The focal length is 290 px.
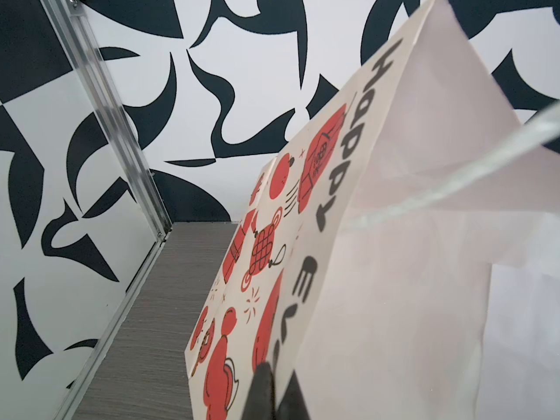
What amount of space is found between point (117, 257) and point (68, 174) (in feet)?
0.541

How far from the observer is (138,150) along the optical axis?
1.768ft

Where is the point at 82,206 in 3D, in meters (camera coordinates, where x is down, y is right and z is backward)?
(-0.005, -0.310, -0.450)

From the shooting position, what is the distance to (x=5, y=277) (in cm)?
33.9

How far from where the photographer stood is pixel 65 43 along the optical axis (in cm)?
41.3

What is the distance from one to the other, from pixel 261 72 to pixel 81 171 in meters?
0.315

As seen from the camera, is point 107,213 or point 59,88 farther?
point 107,213

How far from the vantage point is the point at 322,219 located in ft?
0.305

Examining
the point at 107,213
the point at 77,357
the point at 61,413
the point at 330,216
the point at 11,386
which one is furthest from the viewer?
the point at 107,213

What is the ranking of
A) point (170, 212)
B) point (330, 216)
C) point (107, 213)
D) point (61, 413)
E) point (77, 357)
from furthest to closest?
point (170, 212) > point (107, 213) > point (77, 357) > point (61, 413) > point (330, 216)

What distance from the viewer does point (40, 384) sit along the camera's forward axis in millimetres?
379

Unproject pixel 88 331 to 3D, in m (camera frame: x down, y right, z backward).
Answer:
(0.183, -0.309, -0.459)

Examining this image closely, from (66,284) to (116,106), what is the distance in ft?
0.913

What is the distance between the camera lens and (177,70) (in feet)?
1.494

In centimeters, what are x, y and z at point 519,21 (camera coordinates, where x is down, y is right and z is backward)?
(-22.2, 30.1, -37.8)

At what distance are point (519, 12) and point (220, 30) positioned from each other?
38.5cm

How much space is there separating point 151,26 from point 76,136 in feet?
0.624

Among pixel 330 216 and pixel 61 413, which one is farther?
pixel 61 413

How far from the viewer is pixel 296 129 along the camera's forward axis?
0.493 meters

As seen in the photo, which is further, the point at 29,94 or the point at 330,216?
the point at 29,94

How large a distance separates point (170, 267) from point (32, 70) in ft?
1.065

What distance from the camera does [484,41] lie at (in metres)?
0.395

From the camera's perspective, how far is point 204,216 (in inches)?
24.61
